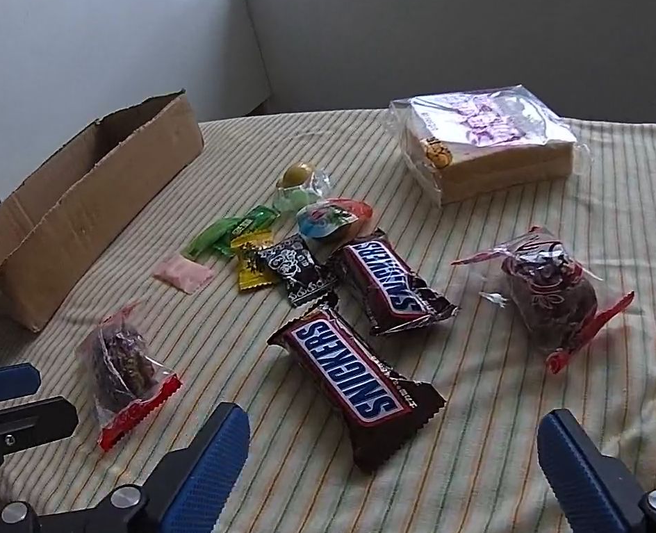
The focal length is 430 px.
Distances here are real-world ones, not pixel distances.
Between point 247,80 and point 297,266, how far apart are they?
692 millimetres

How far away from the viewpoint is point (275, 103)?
0.919 meters

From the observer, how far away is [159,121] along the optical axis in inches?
13.46

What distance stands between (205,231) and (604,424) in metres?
0.266

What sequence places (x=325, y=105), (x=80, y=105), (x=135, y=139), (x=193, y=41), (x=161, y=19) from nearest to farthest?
(x=135, y=139) < (x=80, y=105) < (x=161, y=19) < (x=193, y=41) < (x=325, y=105)

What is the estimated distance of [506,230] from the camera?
24.2 centimetres

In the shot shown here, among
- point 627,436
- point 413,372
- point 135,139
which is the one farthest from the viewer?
point 135,139

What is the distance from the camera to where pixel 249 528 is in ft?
0.498

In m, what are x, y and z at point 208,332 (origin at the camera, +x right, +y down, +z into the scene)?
(-0.069, 0.036, 0.237)

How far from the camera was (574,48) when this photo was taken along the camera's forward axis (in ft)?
1.839

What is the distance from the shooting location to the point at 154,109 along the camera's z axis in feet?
1.325

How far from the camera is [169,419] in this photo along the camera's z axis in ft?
0.655

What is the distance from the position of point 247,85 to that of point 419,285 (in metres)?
0.744

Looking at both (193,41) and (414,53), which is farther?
(414,53)

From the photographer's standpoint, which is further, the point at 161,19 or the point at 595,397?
the point at 161,19

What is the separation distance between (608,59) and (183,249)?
0.694m

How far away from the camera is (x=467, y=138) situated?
25.6 cm

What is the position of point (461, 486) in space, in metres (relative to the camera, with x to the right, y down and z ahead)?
(0.050, 0.085, 0.145)

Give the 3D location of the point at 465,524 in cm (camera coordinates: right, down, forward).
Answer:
(4.9, 9.6, 13.3)

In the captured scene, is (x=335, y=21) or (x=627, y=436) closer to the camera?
(x=627, y=436)

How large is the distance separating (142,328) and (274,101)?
2.564 ft

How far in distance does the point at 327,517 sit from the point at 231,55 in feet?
2.640

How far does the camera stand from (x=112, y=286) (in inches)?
11.44
